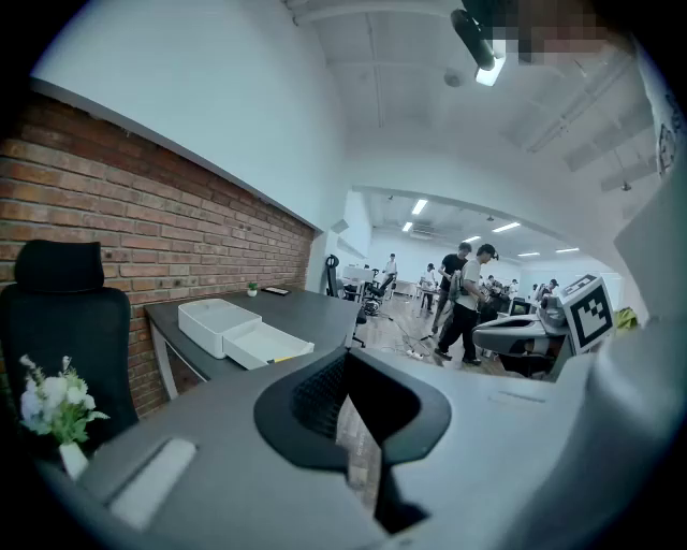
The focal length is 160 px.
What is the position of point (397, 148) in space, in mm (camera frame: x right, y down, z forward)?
(696, -1618, 1795)

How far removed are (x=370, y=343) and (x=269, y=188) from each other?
90.64 inches

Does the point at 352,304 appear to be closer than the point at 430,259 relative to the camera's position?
Yes

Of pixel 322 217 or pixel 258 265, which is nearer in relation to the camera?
pixel 258 265

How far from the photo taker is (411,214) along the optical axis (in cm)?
448.5

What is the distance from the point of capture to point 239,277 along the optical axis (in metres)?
1.005

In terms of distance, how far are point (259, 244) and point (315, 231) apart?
0.996m

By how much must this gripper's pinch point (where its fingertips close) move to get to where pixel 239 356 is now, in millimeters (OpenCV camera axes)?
(-286, 172, 246)

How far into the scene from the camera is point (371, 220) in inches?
200.00

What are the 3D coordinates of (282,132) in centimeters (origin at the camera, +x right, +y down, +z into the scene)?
(-41.9, -93.3, 85.7)

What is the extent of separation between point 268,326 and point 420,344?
107.58 inches

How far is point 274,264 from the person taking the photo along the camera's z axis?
1372mm

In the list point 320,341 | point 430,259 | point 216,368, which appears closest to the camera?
point 216,368

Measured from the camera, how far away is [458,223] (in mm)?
4359

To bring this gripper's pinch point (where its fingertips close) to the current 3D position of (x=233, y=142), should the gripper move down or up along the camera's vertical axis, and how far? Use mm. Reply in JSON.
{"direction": "up", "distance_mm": 681}

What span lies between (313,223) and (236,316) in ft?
4.478

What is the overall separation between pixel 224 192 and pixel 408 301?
5.639m

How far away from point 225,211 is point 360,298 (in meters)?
2.823

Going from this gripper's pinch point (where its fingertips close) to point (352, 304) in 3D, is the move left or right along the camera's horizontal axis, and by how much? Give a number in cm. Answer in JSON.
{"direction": "right", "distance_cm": 5.5}

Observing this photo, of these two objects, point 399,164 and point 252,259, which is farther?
point 399,164

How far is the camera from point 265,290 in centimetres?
117.2

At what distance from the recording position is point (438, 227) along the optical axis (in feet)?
16.070

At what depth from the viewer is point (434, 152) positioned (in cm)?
168.0

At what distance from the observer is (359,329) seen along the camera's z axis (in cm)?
274.7

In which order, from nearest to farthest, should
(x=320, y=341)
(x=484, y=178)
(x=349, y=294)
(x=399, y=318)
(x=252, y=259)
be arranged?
(x=320, y=341) < (x=252, y=259) < (x=484, y=178) < (x=349, y=294) < (x=399, y=318)

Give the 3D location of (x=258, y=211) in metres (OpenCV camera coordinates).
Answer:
(-0.622, -0.429, 1.044)

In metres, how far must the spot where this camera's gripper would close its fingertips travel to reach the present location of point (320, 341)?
0.574
